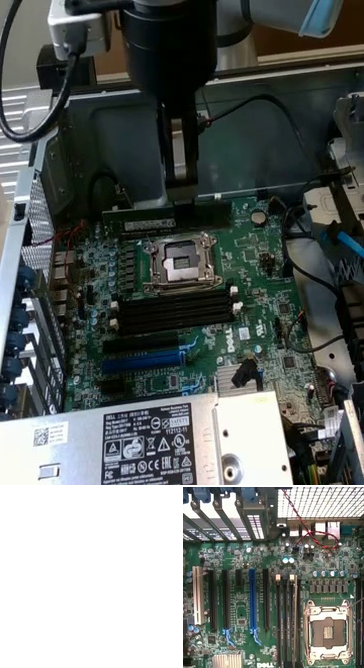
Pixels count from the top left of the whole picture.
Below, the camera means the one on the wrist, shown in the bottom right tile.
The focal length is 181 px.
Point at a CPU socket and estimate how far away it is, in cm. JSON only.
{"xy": [326, 632], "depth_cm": 28.7}
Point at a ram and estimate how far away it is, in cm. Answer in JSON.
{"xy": [295, 624], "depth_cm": 28.3}
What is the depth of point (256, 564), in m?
0.28
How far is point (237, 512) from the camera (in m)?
0.18
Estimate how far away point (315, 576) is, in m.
0.28
